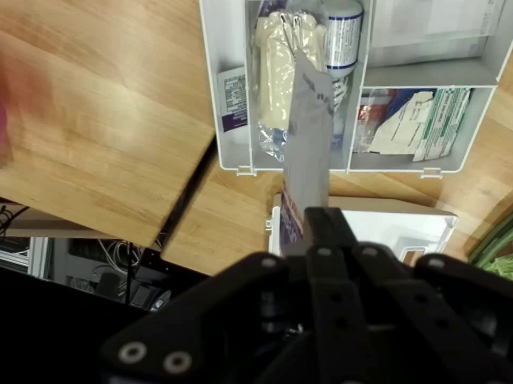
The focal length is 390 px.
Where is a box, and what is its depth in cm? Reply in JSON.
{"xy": [229, 16], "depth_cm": 31.5}
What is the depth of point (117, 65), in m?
0.362
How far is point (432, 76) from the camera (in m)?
0.308
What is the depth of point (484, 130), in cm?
38.2
